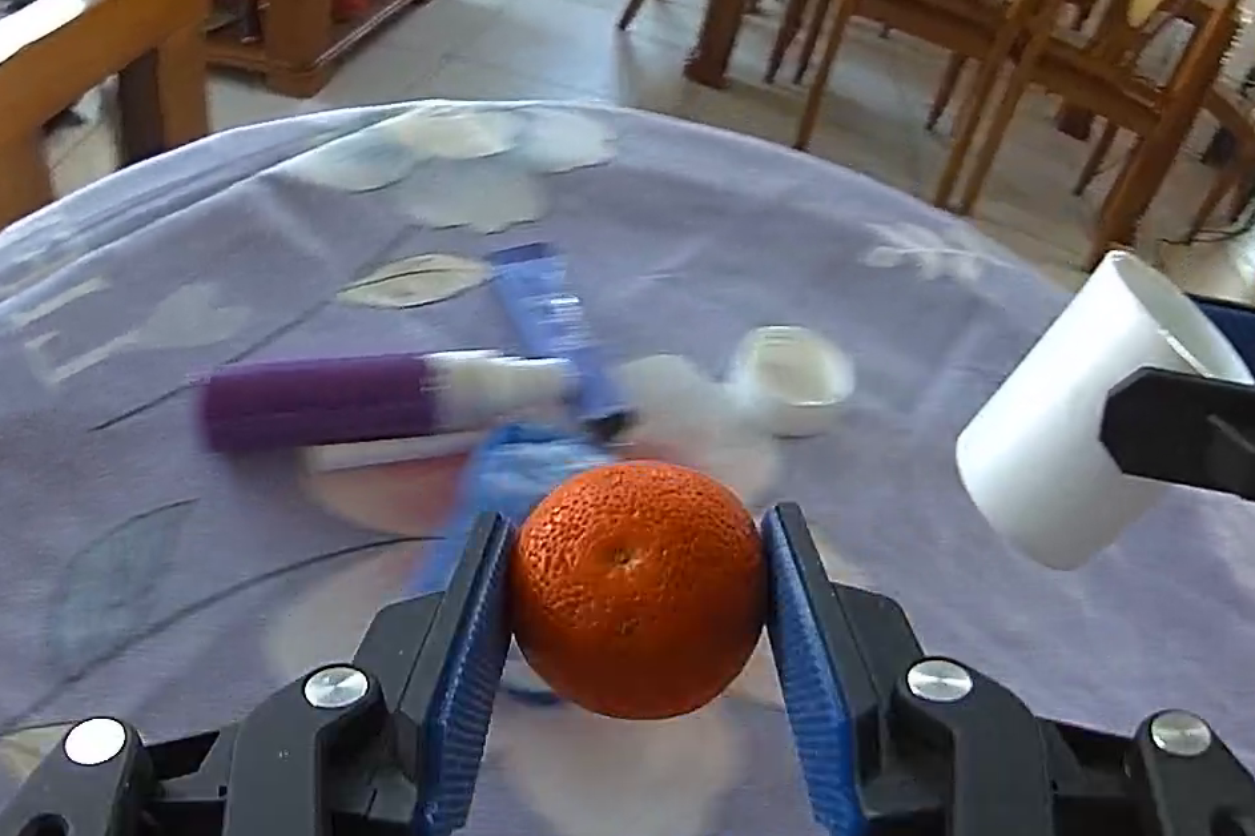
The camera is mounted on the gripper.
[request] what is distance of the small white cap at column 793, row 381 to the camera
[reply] roughly 26.1 cm
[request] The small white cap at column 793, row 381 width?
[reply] roughly 3.8 cm
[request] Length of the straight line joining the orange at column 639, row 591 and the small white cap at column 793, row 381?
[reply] roughly 16.9 cm
